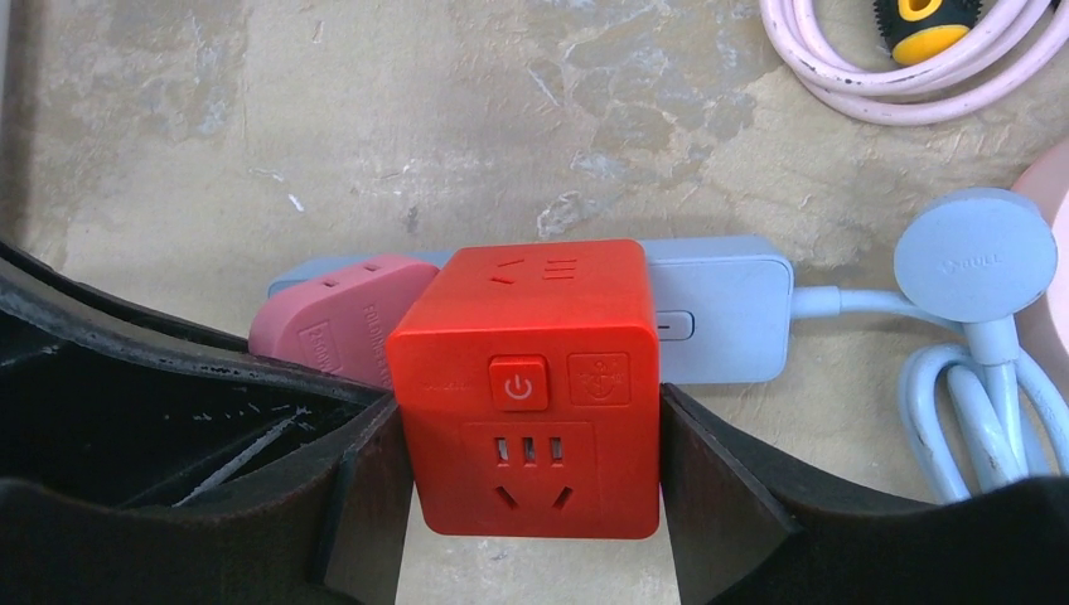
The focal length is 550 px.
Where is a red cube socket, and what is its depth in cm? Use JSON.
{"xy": [525, 366], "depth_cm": 11.3}
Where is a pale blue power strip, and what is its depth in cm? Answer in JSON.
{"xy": [721, 277], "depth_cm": 16.3}
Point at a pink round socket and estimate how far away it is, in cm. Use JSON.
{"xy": [1040, 183], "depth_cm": 17.0}
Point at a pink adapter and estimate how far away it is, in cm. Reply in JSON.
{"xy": [324, 322], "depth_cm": 13.8}
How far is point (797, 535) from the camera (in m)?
0.066
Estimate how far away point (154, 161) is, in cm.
24.2
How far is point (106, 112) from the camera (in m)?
0.247
